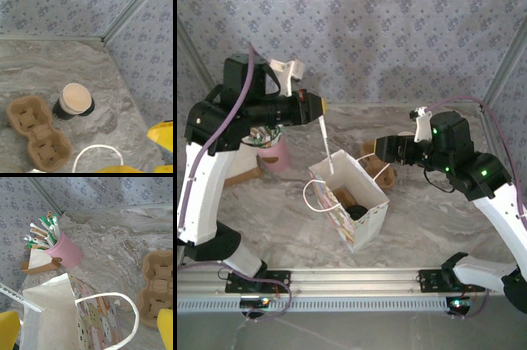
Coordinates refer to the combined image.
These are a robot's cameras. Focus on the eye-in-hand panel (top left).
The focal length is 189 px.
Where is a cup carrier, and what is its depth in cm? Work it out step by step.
Position in the image: (38, 141)
Endpoints: (19, 97), (59, 168)
Size in the image = √((59 - 19)² + (168 - 97)²) = 81 px
Real size ≈ 21.6 cm
Depth = focal length × real size / size in the image = 189 × 21.6 / 81 = 50.4 cm
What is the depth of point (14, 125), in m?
0.465
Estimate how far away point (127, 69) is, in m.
0.941
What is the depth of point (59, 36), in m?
0.771
